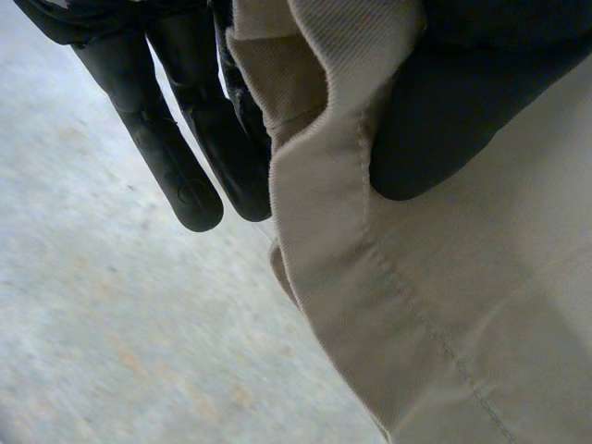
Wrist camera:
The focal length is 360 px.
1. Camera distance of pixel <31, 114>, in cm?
76 centimeters
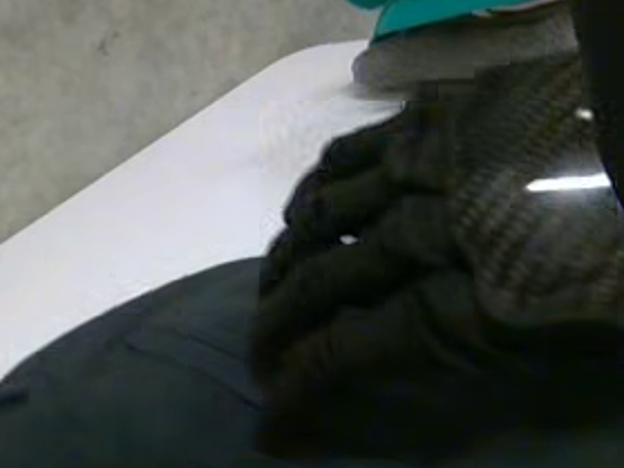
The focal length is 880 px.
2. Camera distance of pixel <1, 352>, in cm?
53 centimeters
